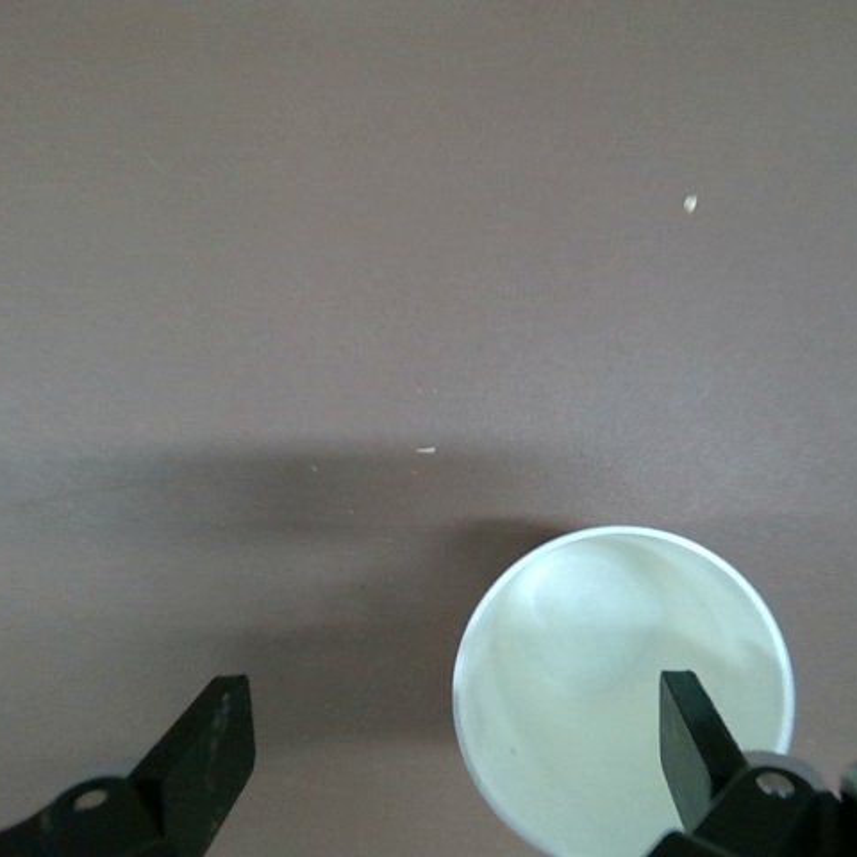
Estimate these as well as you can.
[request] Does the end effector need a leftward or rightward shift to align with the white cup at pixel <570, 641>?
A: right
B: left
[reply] A
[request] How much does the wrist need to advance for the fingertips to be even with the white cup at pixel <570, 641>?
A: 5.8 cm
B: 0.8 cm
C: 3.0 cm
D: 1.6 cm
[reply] A
